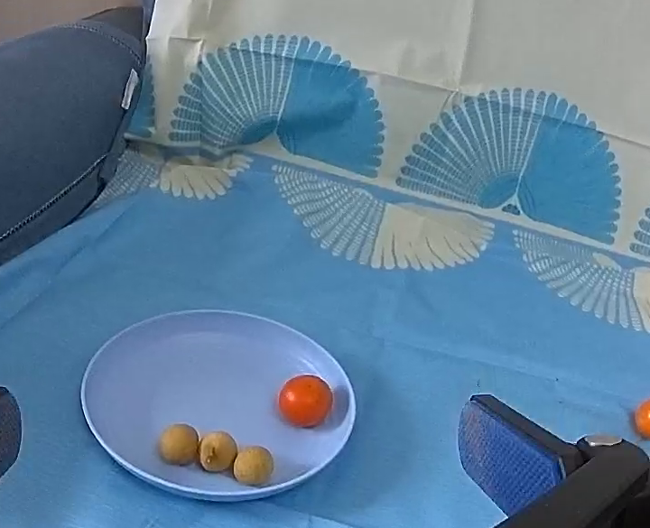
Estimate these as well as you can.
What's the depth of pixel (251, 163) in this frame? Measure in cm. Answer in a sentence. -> Pixel (251, 163) is at a depth of 79.3 cm.
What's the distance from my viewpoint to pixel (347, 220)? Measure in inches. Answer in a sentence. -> In camera coordinates, pixel (347, 220) has a depth of 29.1 in.
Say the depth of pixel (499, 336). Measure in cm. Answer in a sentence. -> The estimated depth of pixel (499, 336) from the camera is 61.3 cm.
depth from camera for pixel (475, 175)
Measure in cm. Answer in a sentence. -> From the lens, pixel (475, 175) is about 78.4 cm away.
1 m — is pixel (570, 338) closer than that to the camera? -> Yes.
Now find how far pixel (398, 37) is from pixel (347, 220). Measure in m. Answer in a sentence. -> Taking depth into account, pixel (347, 220) and pixel (398, 37) are 0.222 m apart.
